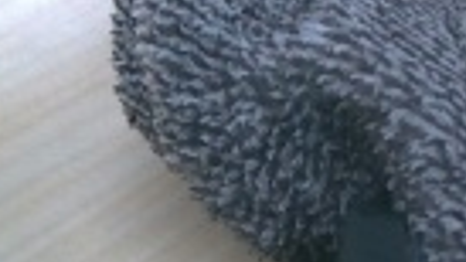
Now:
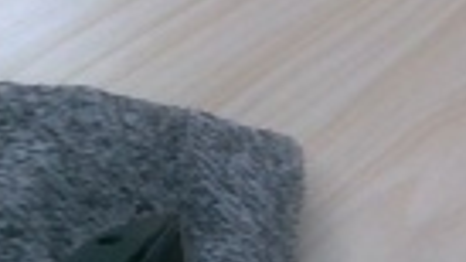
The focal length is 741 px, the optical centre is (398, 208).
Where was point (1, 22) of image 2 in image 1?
out of view
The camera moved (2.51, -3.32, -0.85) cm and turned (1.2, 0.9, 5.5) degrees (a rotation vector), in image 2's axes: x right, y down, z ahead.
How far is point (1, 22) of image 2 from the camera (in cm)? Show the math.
Match in image 1: out of view, so can't triangulate
Depth ~ 22.7 cm
